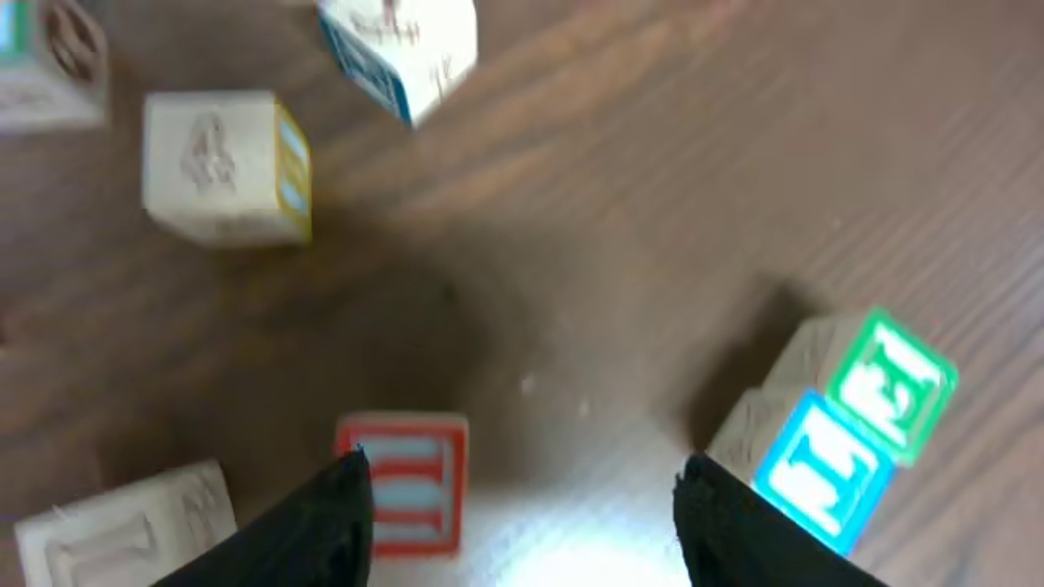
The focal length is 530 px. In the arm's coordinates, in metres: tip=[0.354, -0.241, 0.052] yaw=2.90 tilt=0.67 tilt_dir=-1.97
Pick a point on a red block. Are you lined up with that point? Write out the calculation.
Red block: at (405, 486)
Going straight down, the gripper lands at: (496, 452)
Gap right in the image ~ -0.022 m
Gap up in the image ~ -0.006 m
Image right, in the arm's axes = (cos(yaw), sin(yaw)) = (cos(2.90), sin(2.90)) = (-0.971, 0.239)
Image up, in the arm's axes = (-sin(yaw), cos(yaw)) = (-0.239, -0.971)
Move = gap right * image right + gap up * image up = -0.022 * (-0.971, 0.239) + (-0.006) * (-0.239, -0.971) = (0.023, 0.001) m
New position = tip + move = (0.354, -0.241) + (0.023, 0.001) = (0.377, -0.240) m
Distance to move = sqrt(0.023**2 + 0.001**2) = 0.023 m
Lined up (within 0.02 m)? 0.023 >= 0.02, so no
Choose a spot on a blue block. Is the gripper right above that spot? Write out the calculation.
Blue block: at (822, 478)
Going straight down, the gripper lands at: (496, 452)
Gap right in the image ~ 0.078 m
Gap up in the image ~ -0.004 m
Image right, in the arm's axes = (cos(yaw), sin(yaw)) = (cos(2.90), sin(2.90)) = (-0.971, 0.239)
Image up, in the arm's axes = (-sin(yaw), cos(yaw)) = (-0.239, -0.971)
Move = gap right * image right + gap up * image up = 0.078 * (-0.971, 0.239) + (-0.004) * (-0.239, -0.971) = (-0.075, 0.023) m
New position = tip + move = (0.354, -0.241) + (-0.075, 0.023) = (0.279, -0.218) m
Distance to move = sqrt((-0.075)**2 + 0.023**2) = 0.078 m
Lined up (within 0.02 m)? 0.078 >= 0.02, so no
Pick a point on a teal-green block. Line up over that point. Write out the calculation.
Teal-green block: at (889, 379)
Going straight down, the gripper lands at: (496, 452)
Gap right in the image ~ 0.099 m
Gap up in the image ~ 0.019 m
Image right, in the arm's axes = (cos(yaw), sin(yaw)) = (cos(2.90), sin(2.90)) = (-0.971, 0.239)
Image up, in the arm's axes = (-sin(yaw), cos(yaw)) = (-0.239, -0.971)
Move = gap right * image right + gap up * image up = 0.099 * (-0.971, 0.239) + 0.019 * (-0.239, -0.971) = (-0.101, 0.005) m
New position = tip + move = (0.354, -0.241) + (-0.101, 0.005) = (0.253, -0.236) m
Distance to move = sqrt((-0.101)**2 + 0.005**2) = 0.101 m
Lined up to begin with (within 0.02 m)? 0.101 >= 0.02, so no
